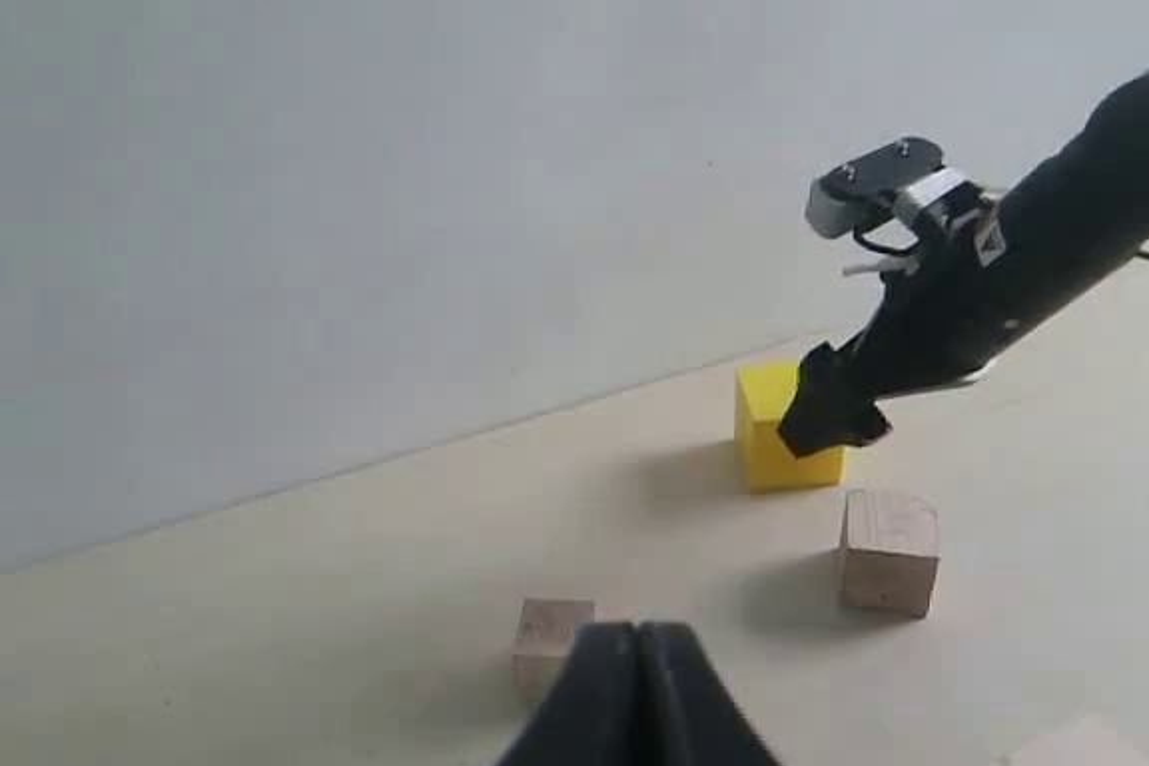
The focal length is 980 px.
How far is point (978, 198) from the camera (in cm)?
47.6
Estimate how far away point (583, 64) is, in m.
0.58
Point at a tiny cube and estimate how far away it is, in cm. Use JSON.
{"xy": [888, 553], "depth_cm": 53.4}
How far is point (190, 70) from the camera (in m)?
0.50
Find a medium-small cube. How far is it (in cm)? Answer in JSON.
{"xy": [551, 623], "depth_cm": 51.2}
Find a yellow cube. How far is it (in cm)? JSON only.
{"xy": [765, 387], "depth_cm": 63.9}
